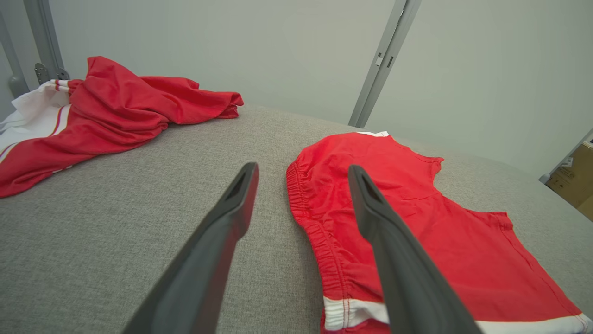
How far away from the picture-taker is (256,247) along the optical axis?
7.80 inches

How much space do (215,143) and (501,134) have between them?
3.354 feet

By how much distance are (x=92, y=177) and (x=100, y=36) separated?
554mm

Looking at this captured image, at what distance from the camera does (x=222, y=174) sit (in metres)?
0.255

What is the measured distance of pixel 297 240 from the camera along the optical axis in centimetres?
21.3

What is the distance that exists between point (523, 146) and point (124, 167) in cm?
123.3

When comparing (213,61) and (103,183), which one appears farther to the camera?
(213,61)

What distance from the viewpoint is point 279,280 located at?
0.183m

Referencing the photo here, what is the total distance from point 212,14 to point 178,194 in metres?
0.497

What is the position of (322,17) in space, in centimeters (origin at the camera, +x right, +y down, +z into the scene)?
(6.8, -36.9, 57.3)

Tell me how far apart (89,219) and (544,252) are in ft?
1.700

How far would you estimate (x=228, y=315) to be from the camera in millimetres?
158

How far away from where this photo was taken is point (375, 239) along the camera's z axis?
0.082m

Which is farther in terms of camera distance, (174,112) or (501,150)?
(501,150)

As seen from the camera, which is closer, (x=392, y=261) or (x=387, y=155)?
(x=392, y=261)

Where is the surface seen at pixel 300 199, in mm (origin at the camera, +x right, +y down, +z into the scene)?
(5, 39, 233)

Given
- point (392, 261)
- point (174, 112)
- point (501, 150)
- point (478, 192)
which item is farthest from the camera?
point (501, 150)

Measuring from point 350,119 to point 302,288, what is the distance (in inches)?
26.54

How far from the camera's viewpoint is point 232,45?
0.577 meters

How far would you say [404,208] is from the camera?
25.3 cm

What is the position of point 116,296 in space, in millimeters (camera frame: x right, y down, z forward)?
(-123, 93, 148)

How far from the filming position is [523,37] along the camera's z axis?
0.624 m

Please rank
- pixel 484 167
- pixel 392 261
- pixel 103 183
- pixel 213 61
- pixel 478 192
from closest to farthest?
pixel 392 261 < pixel 103 183 < pixel 478 192 < pixel 484 167 < pixel 213 61
